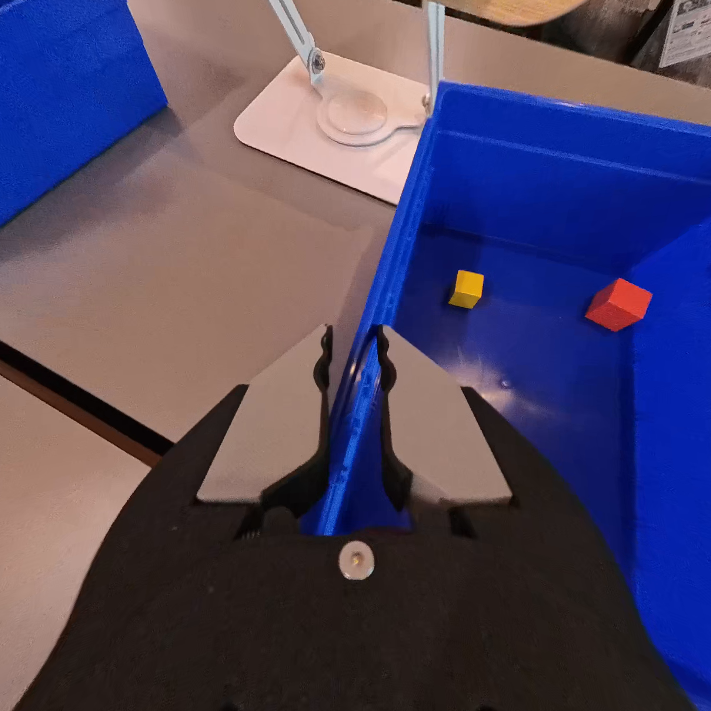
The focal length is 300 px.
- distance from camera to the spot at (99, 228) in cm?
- 27.5 cm
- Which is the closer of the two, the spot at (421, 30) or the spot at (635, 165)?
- The spot at (635, 165)
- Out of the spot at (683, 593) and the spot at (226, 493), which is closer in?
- The spot at (226, 493)
